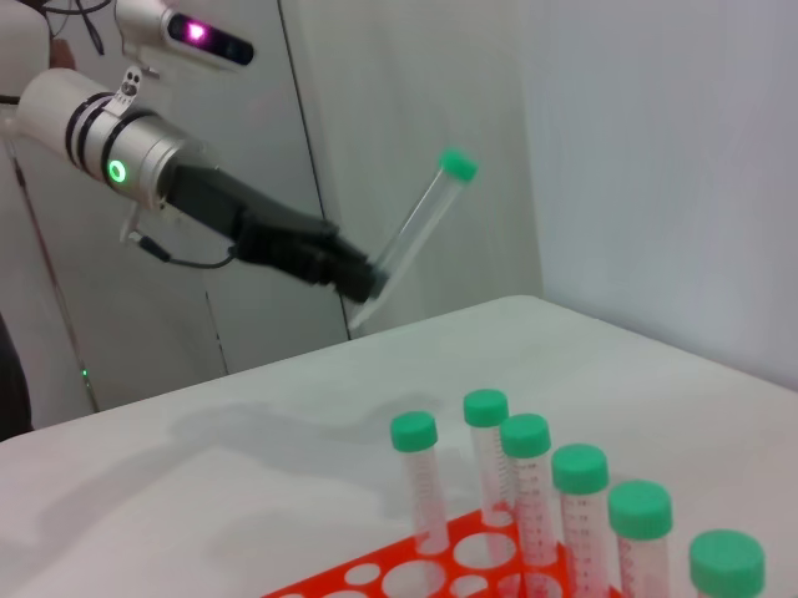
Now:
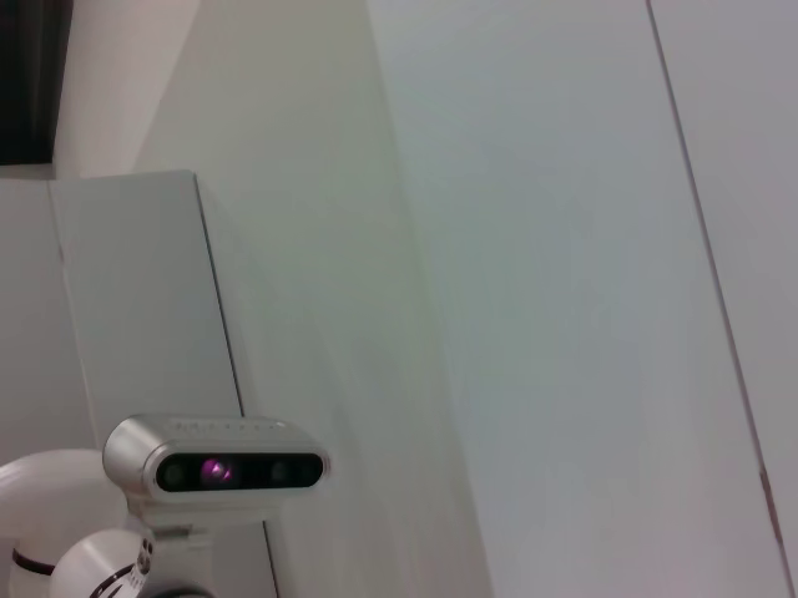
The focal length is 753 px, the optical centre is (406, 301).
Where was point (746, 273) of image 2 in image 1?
out of view
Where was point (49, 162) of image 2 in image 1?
out of view
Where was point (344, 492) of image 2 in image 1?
[394, 148]
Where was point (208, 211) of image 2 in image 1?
out of view
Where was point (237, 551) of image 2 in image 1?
[291, 204]
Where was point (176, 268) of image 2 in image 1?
out of view
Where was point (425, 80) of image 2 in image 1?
out of view
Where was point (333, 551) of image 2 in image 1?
[381, 205]
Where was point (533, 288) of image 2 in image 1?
out of view
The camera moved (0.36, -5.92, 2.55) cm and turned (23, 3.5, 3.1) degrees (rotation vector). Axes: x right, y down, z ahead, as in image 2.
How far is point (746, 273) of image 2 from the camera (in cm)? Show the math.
In image 1: out of view, so can't triangulate
Depth: about 51.1 cm
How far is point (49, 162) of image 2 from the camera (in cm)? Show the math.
In image 1: out of view, so can't triangulate
Depth: about 387.5 cm
